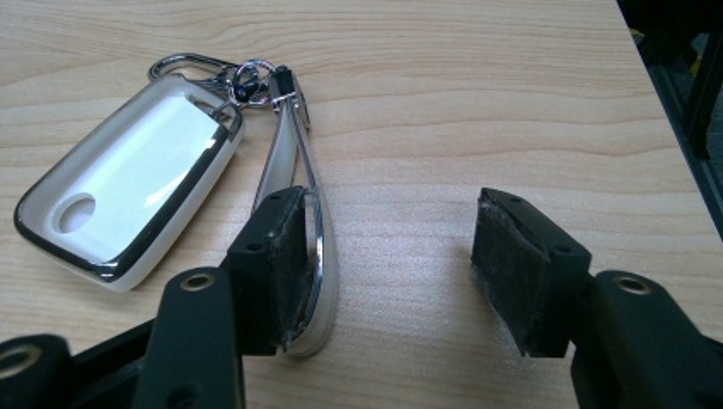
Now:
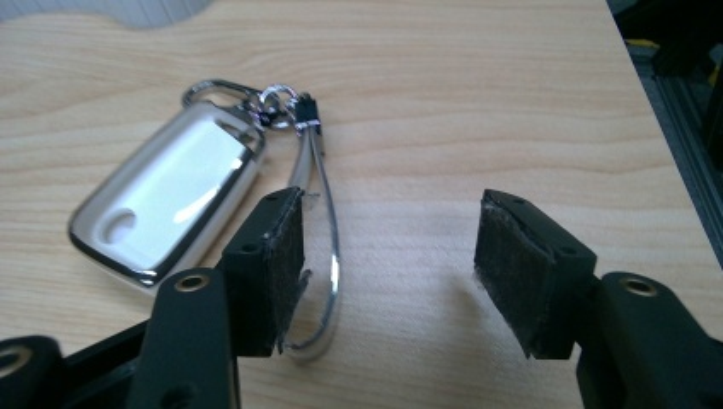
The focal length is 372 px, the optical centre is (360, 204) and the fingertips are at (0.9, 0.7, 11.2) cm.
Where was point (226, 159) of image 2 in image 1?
[200, 139]
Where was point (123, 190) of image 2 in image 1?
[81, 172]
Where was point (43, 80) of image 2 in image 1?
out of view
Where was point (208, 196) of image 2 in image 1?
[180, 180]
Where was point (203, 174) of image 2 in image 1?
[174, 155]
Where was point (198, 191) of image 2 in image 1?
[169, 174]
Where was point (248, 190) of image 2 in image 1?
[222, 172]
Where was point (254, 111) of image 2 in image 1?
[230, 85]
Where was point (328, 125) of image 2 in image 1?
[312, 102]
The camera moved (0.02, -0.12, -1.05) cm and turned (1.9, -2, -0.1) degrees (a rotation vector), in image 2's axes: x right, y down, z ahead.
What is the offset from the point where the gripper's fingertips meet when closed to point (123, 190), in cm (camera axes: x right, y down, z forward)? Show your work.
Same point in image 1: (81, 172)
Lens distortion: small
Without the rotation = (81, 172) rotated by (-1.9, 2, 0.1) degrees = (101, 185)
Disparity in x = 101 − 123 = -22 px
Pixels from centre = 101 − 360 = -259 px
Depth = (focal length × move right − pixels from centre × move ahead) ÷ disparity = (372 × 0.02 − (-259) × (-1.05)) ÷ (-22) = (7.44 − 271.95) ÷ (-22) = -264.51 ÷ (-22) = 12.0 cm
Right of the camera = (x − centre x) × depth ÷ focal length = (123 − 360) × 12.0 ÷ 372 = -7.6 cm
Down from the camera = (y − centre y) × depth ÷ focal length = (190 − 204) × 12.0 ÷ 372 = -0.5 cm
From the fingertips = (right, down, depth) − fingertips = (-7.6, -0.5, 12.0) − (0.9, 0.7, 11.2) = (-8.5, -1.2, 0.8) cm
Between the fingers? no
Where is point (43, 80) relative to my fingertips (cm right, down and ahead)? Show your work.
Same point in image 1: out of view, so can't triangulate
Depth by eye ≈ 17.2 cm
Right of the camera ≈ -14.8 cm
Down from the camera ≈ -5.8 cm
From the fingertips = (right, down, depth) − fingertips = (-14.8, -5.8, 17.2) − (0.9, 0.7, 11.2) = (-15.7, -6.5, 6.0) cm
Between the fingers? no
